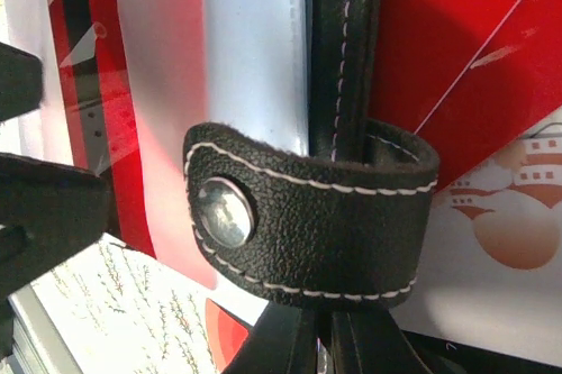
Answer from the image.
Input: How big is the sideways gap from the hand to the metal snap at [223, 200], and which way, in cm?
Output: left by 1.4
